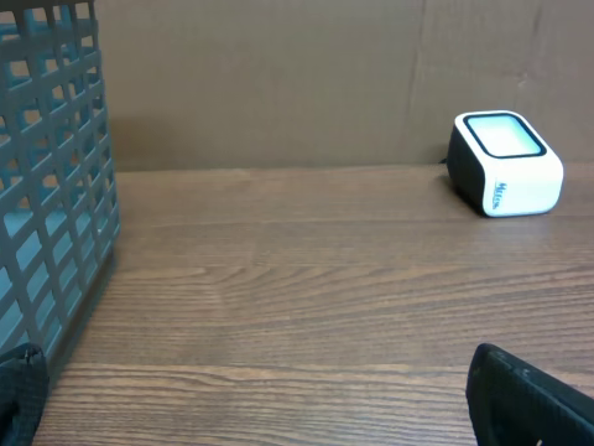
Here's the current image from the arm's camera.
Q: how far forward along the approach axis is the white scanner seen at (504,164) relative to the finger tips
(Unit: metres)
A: 0.349 metres
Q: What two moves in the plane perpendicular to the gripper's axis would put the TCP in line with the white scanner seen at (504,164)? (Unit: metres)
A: right 0.275 metres and down 0.060 metres
